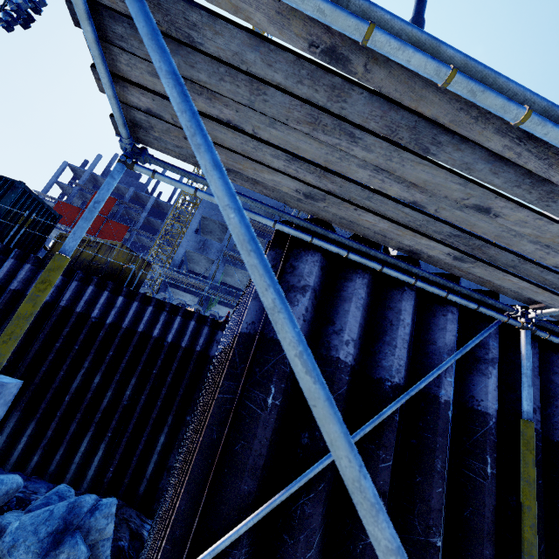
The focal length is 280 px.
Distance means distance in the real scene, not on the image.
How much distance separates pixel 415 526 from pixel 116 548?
23.7ft

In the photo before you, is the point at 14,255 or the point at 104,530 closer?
the point at 104,530

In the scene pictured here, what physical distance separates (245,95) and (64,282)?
1039 centimetres

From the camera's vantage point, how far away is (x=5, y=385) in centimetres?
611

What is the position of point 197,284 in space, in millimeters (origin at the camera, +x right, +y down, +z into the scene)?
(-6944, 408, 23766)

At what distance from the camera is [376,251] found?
256cm

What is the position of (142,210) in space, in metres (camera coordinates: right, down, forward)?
(-24.61, -12.34, 50.31)

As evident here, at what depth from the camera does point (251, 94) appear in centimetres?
155

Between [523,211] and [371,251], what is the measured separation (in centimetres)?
107

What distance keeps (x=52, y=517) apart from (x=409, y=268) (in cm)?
724

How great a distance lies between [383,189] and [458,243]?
0.81 m

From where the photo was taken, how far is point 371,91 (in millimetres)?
1365

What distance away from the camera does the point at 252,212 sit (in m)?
2.37

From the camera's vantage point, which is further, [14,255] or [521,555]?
[14,255]

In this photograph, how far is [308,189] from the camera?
2.09 m

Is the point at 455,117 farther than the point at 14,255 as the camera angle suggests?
No

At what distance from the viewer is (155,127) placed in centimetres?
198

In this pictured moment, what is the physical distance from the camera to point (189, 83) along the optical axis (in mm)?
1596

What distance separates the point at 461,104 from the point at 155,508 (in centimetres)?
1098

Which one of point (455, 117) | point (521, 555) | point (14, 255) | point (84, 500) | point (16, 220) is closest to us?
point (455, 117)

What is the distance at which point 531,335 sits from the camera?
2916 millimetres

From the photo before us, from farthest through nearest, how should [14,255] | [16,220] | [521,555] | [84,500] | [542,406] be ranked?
[16,220]
[14,255]
[84,500]
[542,406]
[521,555]

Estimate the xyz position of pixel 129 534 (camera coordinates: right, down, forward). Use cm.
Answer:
(-369, 627, 689)
